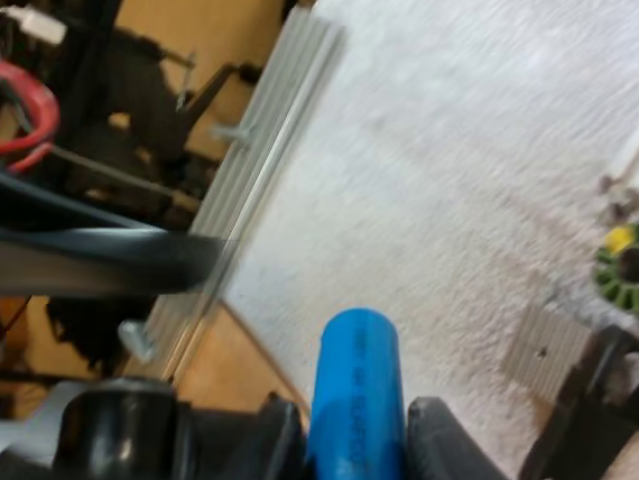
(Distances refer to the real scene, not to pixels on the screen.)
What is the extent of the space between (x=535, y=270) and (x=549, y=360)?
64 mm

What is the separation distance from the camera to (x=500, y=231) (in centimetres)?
39.7

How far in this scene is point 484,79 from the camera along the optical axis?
0.43m

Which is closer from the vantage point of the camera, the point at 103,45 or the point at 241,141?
the point at 241,141

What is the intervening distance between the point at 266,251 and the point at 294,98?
13.4 centimetres

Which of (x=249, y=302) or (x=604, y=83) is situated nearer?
(x=604, y=83)

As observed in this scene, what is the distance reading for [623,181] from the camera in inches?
12.77

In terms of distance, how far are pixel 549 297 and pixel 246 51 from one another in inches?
70.24

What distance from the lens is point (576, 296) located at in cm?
35.0

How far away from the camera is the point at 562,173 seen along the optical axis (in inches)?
14.75

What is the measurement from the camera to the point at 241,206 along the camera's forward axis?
2.014 ft

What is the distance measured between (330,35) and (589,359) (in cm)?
36.4

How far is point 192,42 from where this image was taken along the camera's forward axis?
75.77 inches

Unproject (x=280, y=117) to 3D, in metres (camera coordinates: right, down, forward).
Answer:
(-0.033, -0.106, 0.593)

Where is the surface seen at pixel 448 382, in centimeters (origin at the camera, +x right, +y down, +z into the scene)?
(7.6, 8.4, 39.9)

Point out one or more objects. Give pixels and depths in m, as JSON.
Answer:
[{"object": "cylinder", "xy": [357, 365], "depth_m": 0.122}]

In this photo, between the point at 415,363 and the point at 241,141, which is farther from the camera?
the point at 241,141

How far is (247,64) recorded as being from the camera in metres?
2.01
